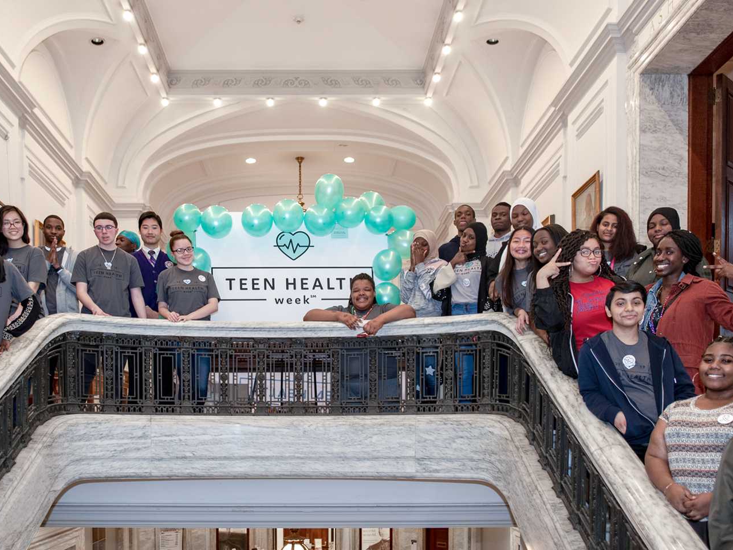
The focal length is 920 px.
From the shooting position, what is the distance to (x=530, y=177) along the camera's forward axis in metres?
12.4

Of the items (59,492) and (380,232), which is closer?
(59,492)

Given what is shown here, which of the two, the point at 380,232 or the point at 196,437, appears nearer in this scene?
the point at 196,437

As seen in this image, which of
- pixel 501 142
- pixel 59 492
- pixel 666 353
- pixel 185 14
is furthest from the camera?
pixel 501 142

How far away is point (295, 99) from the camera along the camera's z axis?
14068 mm

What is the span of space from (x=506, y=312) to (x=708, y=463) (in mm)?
2404

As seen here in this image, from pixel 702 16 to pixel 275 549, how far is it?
23333 millimetres

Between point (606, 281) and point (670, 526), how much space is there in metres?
1.77

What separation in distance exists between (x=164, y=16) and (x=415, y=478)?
7.77 m

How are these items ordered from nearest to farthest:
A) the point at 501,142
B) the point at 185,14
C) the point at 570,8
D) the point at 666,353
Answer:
1. the point at 666,353
2. the point at 570,8
3. the point at 185,14
4. the point at 501,142

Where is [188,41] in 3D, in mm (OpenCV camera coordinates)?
(-2461, -3232, 12575)

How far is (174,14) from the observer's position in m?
11.7

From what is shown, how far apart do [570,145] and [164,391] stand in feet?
18.7

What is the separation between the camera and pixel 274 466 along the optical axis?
6346 millimetres

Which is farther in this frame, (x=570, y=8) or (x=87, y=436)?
(x=570, y=8)

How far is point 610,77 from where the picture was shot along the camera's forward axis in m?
8.74

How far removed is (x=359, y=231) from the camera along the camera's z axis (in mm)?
12333

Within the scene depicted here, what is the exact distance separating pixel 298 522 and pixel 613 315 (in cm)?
333

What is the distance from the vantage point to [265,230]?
11.9 metres

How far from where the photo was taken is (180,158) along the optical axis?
1594 centimetres

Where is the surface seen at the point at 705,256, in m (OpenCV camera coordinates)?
(2.80, -0.15, 7.79)

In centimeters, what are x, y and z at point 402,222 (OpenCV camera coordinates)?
(48, -71, 1243)

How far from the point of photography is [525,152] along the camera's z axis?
480 inches
